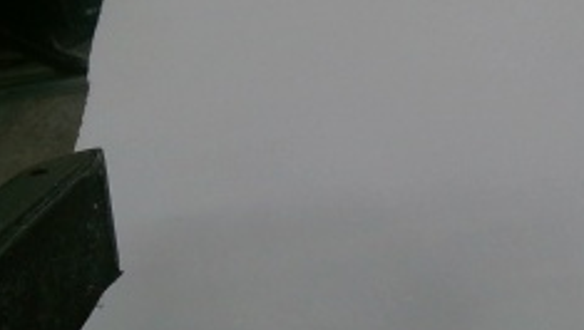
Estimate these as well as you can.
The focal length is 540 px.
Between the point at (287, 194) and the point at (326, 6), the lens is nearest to the point at (287, 194).
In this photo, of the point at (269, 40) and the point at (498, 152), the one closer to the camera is the point at (498, 152).
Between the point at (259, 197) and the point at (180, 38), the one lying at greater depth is the point at (180, 38).
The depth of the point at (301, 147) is 193 mm.
